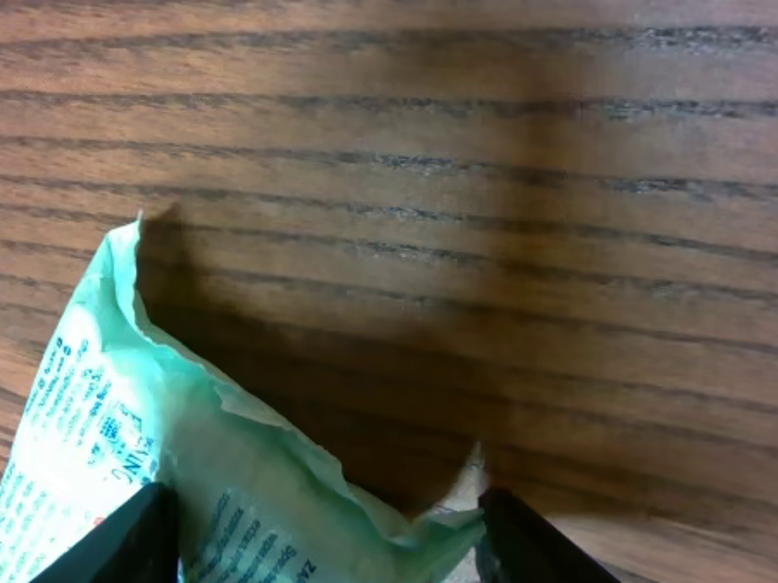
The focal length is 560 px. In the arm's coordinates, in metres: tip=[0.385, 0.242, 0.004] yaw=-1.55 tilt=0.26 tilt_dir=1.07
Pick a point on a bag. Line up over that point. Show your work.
Bag: pixel (302, 551)
Going straight down, the gripper lands at: (340, 513)
Error right in the image: about -0.003 m
Error up in the image: about 0.002 m
Image right, in the arm's axes = (cos(yaw), sin(yaw)) = (cos(-1.55), sin(-1.55)) = (0.021, -1.000)
Image up, in the arm's axes = (-sin(yaw), cos(yaw)) = (1.000, 0.021)
Move = error right * image right + error up * image up = -0.003 * (0.021, -1.000) + 0.002 * (1.000, 0.021) = (0.002, 0.003) m
New position = tip + move = (0.385, 0.242) + (0.002, 0.003) = (0.387, 0.245) m
Length of the move = sqrt(0.002^2 + 0.003^2) = 0.004 m
Lined up already (within 0.02 m)? 0.004 < 0.02, so yes
